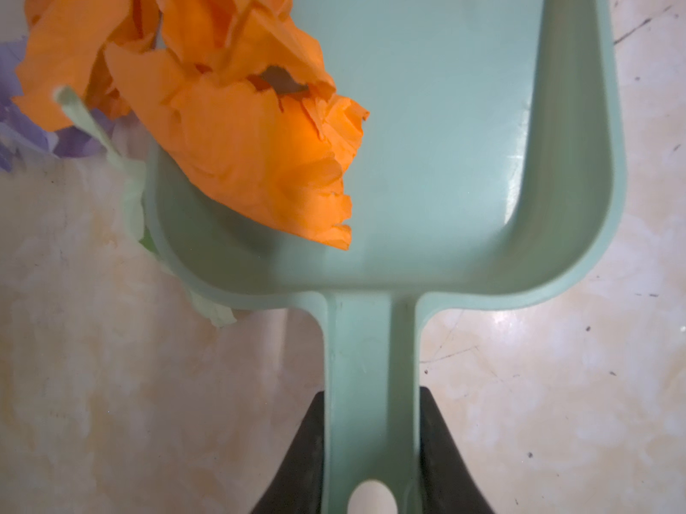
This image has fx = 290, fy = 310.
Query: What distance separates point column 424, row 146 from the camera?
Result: 107 mm.
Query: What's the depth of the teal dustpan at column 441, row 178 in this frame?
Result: 107 mm.
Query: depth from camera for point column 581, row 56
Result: 84 mm.
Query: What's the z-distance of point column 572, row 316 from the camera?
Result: 112 mm.
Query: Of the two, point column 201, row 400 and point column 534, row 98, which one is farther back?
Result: Point column 201, row 400.
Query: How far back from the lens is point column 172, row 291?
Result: 140 mm.
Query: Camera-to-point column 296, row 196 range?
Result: 79 mm.
